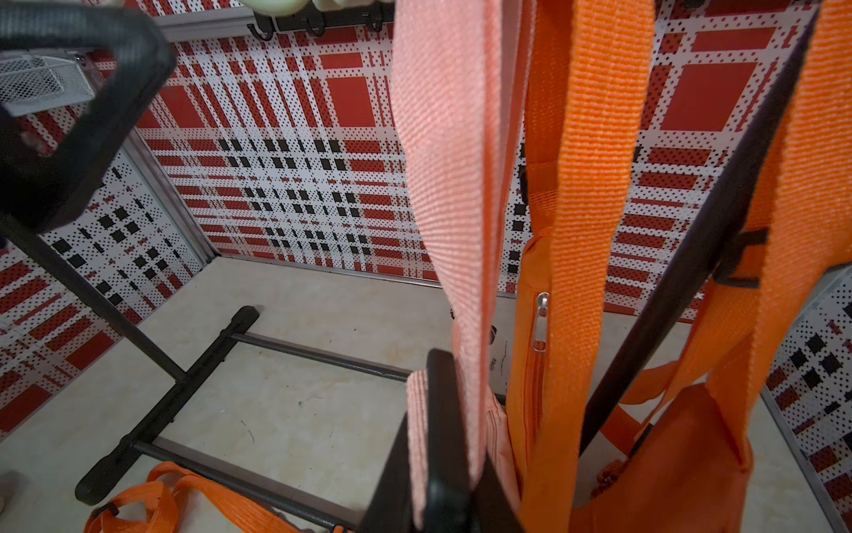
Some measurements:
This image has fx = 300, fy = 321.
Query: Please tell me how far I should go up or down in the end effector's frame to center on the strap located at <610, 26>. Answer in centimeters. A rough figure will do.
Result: up: 10
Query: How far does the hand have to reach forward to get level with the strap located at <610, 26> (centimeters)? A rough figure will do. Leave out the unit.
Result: 3
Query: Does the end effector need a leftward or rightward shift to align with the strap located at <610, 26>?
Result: right
